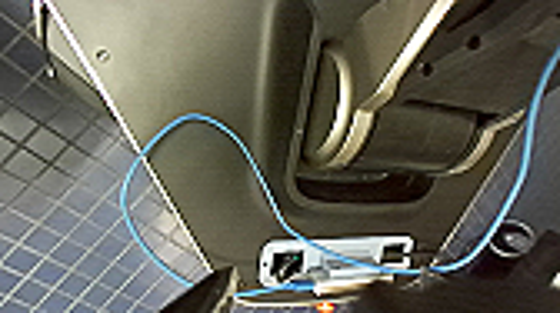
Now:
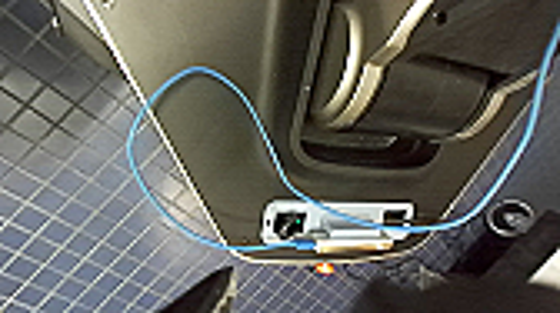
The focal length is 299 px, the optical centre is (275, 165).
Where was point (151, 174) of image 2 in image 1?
[145, 210]
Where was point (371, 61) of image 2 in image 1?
[361, 108]
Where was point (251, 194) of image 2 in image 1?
[247, 236]
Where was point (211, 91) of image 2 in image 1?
[206, 137]
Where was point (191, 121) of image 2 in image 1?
[185, 166]
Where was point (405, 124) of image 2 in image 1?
[398, 163]
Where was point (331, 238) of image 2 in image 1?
[331, 278]
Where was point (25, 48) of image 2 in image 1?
[20, 90]
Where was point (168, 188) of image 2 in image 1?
[164, 222]
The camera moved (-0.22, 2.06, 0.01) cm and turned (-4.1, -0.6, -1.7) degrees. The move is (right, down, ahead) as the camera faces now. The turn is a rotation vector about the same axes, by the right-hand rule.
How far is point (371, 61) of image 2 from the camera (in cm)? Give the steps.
In image 1: (361, 108)
Lens distortion: small
With the camera's turn undone = (361, 108) rotated by (4.1, 0.6, 1.7) degrees = (368, 88)
Shift in y = 88 - 61 = 27 px
Pixels from centre = 88 - 165 = -77 px
Depth = (focal length × move down - pixels from centre × move ahead) / shift = (299 × 2.06 - (-77) × 0.01) / 27 = (615.94 - (-0.77)) / 27 = 616.71 / 27 = 22.8 cm
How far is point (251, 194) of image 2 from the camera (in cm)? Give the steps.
In image 1: (247, 236)
Lens distortion: small
With the camera's turn undone = (247, 236) rotated by (4.1, 0.6, 1.7) degrees = (249, 213)
Shift in y = 213 - 194 = 19 px
Pixels from centre = 213 - 165 = 48 px
Depth = (focal length × move down - pixels from centre × move ahead) / shift = (299 × 2.06 - 48 × 0.01) / 19 = (615.94 - 0.48) / 19 = 615.46 / 19 = 32.4 cm
